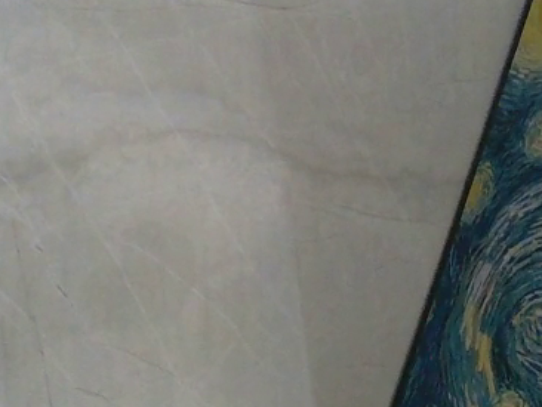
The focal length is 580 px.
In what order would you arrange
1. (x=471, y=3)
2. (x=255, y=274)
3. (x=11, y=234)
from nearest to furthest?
(x=11, y=234), (x=255, y=274), (x=471, y=3)

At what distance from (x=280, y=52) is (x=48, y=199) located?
0.092m

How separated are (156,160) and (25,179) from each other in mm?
41

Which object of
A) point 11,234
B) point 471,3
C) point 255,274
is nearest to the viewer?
point 11,234

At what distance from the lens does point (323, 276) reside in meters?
0.213

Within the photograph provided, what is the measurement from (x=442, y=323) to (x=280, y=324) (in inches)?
2.34

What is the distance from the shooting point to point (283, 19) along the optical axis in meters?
0.202

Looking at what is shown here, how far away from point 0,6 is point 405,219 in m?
0.157

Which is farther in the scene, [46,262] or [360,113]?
[360,113]

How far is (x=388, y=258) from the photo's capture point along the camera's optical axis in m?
0.224

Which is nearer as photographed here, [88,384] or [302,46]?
[88,384]

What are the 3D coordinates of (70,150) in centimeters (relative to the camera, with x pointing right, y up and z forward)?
(-6.3, 1.7, 17.7)

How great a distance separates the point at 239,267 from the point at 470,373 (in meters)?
0.084

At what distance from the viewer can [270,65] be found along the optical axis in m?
0.201

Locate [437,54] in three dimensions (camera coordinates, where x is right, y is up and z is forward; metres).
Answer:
(0.061, 0.055, 0.226)

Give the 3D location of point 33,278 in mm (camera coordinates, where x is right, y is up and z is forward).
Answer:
(-75, -24, 175)

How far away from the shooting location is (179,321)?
19.4 centimetres

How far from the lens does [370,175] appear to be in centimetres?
21.9

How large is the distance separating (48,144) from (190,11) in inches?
2.48

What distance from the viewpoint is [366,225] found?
0.719ft

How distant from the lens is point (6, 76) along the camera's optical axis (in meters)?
0.169

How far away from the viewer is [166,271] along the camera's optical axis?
19.1cm

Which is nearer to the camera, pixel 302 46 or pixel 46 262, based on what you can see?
pixel 46 262
